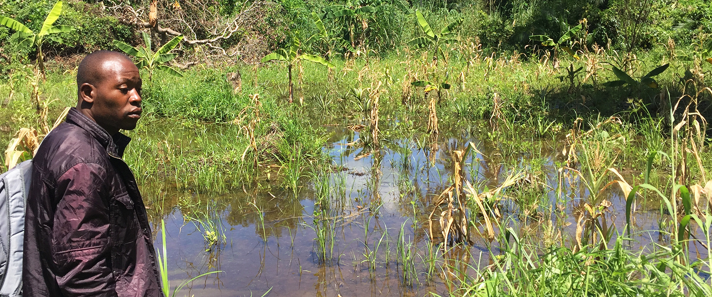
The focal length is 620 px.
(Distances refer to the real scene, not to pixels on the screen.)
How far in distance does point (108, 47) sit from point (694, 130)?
12953 mm

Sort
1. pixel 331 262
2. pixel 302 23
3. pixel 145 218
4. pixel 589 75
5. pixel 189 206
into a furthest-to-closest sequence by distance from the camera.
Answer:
pixel 302 23 > pixel 589 75 > pixel 189 206 > pixel 331 262 > pixel 145 218

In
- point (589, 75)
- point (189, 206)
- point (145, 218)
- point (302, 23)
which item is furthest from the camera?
point (302, 23)

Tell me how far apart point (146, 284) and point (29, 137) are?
2.79 meters

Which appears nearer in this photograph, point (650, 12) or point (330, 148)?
point (330, 148)

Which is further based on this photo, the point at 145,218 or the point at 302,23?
the point at 302,23

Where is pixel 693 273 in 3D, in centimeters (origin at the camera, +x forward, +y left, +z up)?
(236, -129, -48)

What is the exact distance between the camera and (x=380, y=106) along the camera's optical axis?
9.54 metres

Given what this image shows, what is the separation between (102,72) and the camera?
6.47 ft

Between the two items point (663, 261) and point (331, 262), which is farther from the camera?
point (331, 262)

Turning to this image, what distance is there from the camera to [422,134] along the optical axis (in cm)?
817

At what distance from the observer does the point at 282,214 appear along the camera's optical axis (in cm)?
557

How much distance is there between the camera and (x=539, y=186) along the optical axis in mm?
5614

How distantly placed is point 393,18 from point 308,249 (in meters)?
12.3

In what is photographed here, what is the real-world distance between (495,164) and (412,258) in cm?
280

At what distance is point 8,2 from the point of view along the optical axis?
15109 millimetres

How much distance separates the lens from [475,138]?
26.4 feet

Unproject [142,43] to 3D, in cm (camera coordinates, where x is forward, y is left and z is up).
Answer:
(1564, 536, 264)

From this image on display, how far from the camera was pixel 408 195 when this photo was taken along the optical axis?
234 inches

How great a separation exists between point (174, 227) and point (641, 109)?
6.02 m

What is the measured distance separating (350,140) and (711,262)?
6070 mm

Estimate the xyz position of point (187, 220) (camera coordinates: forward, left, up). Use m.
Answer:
(5.40, 1.47, -0.63)

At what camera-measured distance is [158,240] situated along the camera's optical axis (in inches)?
197
